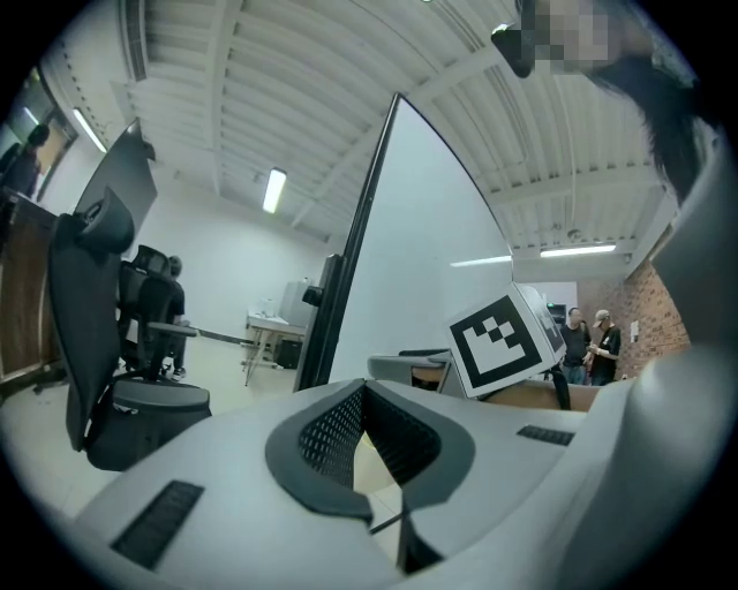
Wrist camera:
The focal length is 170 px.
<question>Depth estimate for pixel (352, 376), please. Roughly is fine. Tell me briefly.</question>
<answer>The camera sees pixel (352, 376) at a depth of 0.28m.</answer>
